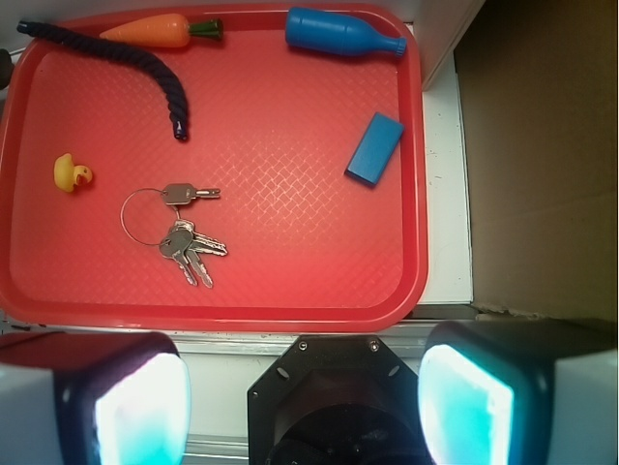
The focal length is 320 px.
Operator: How far back from the lens is the orange carrot toy at (160, 30)?
A) 0.291 m B) 0.174 m
Robot: A)
Operator: Can I get the width of the blue block at (374, 149) in metres?
Robot: 0.028 m
Operator: how long the blue block at (374, 149) in real life
A) 0.030 m B) 0.065 m C) 0.014 m
Robot: B)
Operator: depth of the blue block at (374, 149)
A) 0.170 m B) 0.283 m C) 0.062 m D) 0.103 m
Robot: B)
Operator: If you stretched a string from the blue block at (374, 149) straight to the blue bottle at (338, 32), how long would it be?
A) 0.234 m B) 0.113 m
Robot: B)
